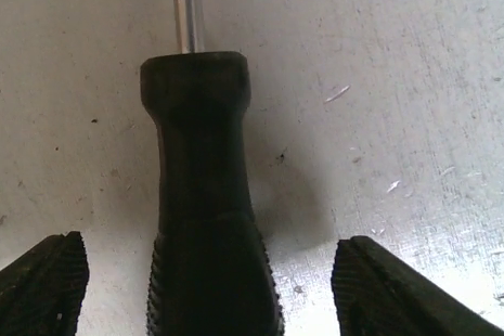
1. Tell the distance of the fingers tips to the black-handled screwdriver seen at 201,140. Answer in a sentence.
The fingertips are 3.1 cm from the black-handled screwdriver seen at 201,140.
